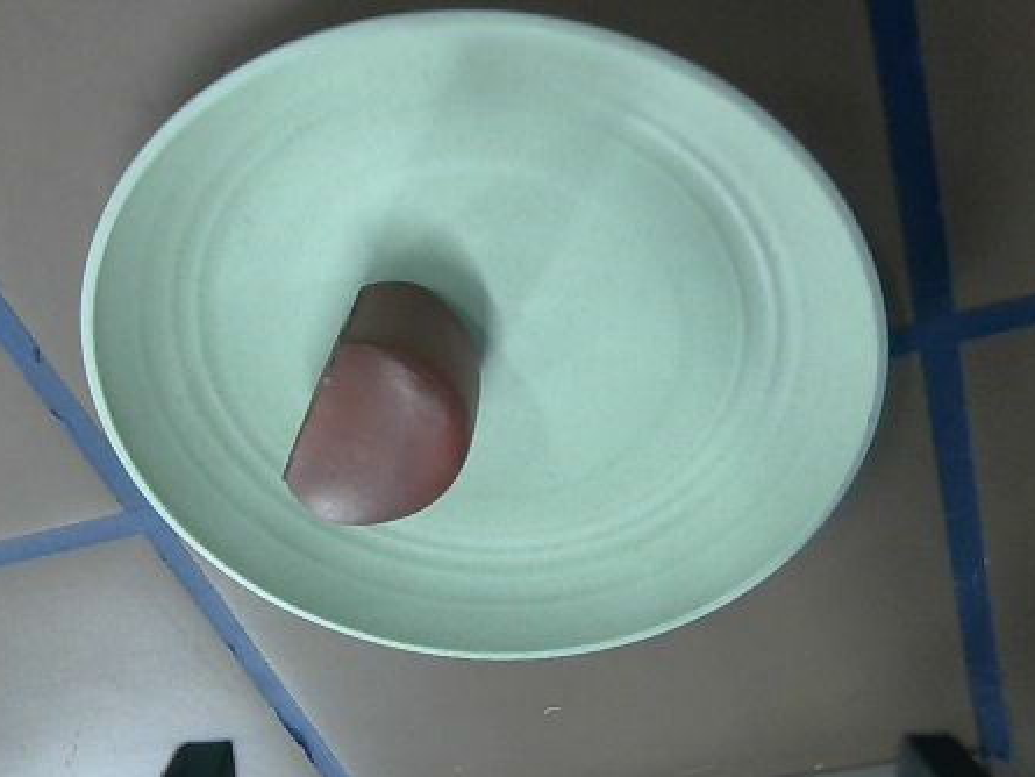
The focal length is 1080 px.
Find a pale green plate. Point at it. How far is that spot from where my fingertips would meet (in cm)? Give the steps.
Where the fingertips would meet: at (559, 762), depth ≈ 16.0 cm
Pale green plate: at (659, 266), depth ≈ 26.9 cm
Forward = object depth − fingertip depth = 26.9 − 16.0 = 10.9 cm
Right of the fingertips ≈ 3.3 cm
Down from the fingertips ≈ -8.4 cm
Straight-line distance = √(forward² + right² + down²) = √(10.9² + 3.3² + (-8.4)²) = 14.2 cm
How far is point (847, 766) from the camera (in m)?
0.393
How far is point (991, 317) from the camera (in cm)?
27.6
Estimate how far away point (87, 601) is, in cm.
36.5
